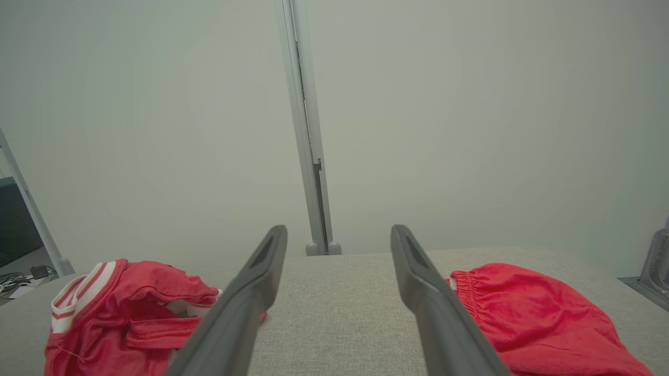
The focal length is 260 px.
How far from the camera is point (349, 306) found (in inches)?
12.78

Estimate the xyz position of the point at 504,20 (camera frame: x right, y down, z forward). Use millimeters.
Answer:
(375, -417, 546)

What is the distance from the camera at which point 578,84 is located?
0.56 meters

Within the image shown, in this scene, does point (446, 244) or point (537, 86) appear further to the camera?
point (446, 244)

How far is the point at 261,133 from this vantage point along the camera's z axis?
0.70m

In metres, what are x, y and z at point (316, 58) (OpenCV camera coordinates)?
(-0.042, -0.369, 0.622)

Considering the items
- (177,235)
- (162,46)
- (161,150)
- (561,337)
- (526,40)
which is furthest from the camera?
(177,235)

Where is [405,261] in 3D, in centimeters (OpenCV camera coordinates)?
(2.4, 1.7, 8.5)

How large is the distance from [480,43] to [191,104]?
0.73m

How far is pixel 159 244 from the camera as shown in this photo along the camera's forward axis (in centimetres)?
84.6

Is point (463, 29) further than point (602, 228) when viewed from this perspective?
No

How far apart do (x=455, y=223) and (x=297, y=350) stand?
1.956ft

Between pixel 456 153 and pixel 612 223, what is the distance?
18.42 inches

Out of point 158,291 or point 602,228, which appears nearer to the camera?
point 158,291

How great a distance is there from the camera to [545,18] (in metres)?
0.53

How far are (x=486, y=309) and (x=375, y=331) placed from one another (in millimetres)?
116

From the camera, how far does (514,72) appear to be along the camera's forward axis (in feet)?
1.89

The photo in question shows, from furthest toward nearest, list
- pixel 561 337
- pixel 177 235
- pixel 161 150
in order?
pixel 177 235
pixel 161 150
pixel 561 337

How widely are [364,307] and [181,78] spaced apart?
73.0 cm

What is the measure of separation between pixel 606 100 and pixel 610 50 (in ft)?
0.35

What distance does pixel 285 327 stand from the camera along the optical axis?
0.984 ft

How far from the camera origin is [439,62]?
591 mm

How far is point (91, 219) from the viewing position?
0.84 m
